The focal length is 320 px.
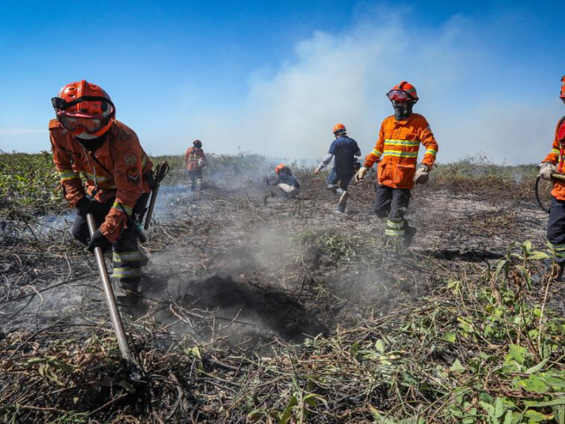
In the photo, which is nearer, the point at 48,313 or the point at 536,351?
the point at 536,351

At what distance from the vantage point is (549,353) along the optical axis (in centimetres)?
139

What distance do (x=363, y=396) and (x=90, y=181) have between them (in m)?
2.92

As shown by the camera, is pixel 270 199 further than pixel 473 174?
No

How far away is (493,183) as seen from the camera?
9458mm

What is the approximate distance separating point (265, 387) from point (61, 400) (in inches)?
40.2

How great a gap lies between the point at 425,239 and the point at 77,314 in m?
4.39

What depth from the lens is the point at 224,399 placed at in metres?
1.87

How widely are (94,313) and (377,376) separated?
7.69 ft

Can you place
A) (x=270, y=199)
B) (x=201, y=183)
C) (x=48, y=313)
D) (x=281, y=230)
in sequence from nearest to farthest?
(x=48, y=313) → (x=281, y=230) → (x=270, y=199) → (x=201, y=183)

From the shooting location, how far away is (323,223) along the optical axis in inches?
237

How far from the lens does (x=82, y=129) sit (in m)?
2.65

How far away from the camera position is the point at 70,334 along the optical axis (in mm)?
2431

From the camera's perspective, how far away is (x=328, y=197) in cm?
895

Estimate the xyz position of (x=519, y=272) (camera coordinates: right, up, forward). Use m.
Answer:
(1.25, -0.32, 1.61)

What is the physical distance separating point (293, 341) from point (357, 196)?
6.89 metres

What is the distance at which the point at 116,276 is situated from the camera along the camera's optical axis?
3025mm

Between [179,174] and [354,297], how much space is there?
462 inches

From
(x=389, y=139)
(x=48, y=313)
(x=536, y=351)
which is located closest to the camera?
(x=536, y=351)

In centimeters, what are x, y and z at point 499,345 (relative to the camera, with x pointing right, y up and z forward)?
(122, -75, 173)

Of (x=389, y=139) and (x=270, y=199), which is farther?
(x=270, y=199)

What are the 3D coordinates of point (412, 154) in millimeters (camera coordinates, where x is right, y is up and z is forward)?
(1564, 690, 3772)

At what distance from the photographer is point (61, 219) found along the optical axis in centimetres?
565
